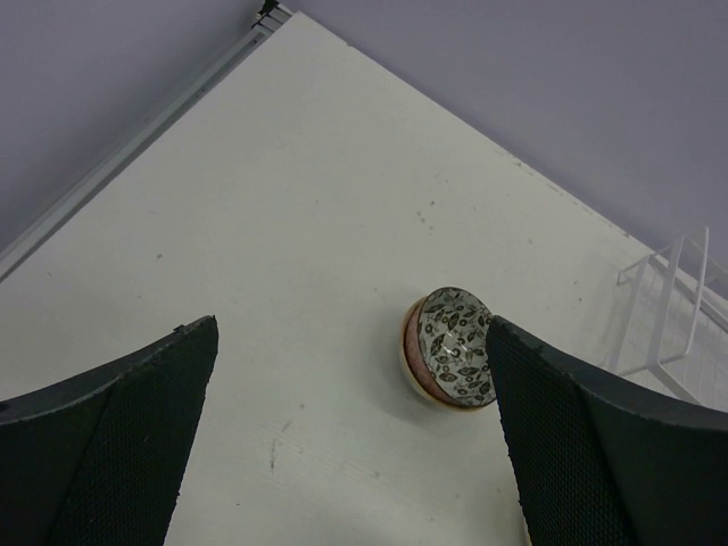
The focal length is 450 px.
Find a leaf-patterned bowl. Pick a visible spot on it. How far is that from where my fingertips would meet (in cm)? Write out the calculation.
Where the fingertips would meet: pixel (346, 349), depth ≈ 14.8 cm
Leaf-patterned bowl: pixel (446, 324), depth ≈ 47.5 cm
Ahead = object depth − fingertip depth = 47.5 − 14.8 = 32.7 cm
Right of the fingertips ≈ 8.9 cm
Down from the fingertips ≈ 2.7 cm
Straight-line distance = √(ahead² + right² + down²) = √(32.7² + 8.9² + 2.7²) = 34.0 cm
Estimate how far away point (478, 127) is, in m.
0.737
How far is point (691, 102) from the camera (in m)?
0.605
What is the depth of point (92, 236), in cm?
39.9
